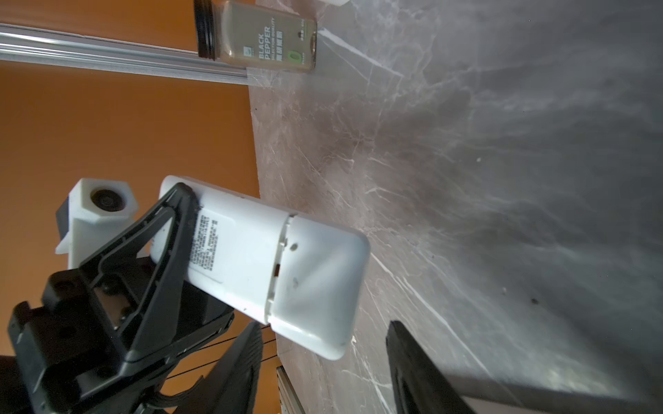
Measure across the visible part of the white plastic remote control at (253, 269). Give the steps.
Physical span ~ 5.2 cm
Edges: (240, 311), (273, 205)
Span in pixels = sqrt((273 - 240)**2 + (311 - 205)**2) = 111 px
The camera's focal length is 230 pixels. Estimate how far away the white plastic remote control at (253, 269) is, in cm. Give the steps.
Depth = focal length * physical span / span in pixels = 230 * 5.2 / 111 = 10.8 cm
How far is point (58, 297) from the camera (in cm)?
12.0
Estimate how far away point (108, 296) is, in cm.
12.6
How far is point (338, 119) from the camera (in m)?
0.21
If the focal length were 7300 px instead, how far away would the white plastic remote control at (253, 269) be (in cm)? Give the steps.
Depth = focal length * physical span / span in pixels = 7300 * 5.2 / 111 = 342.0 cm
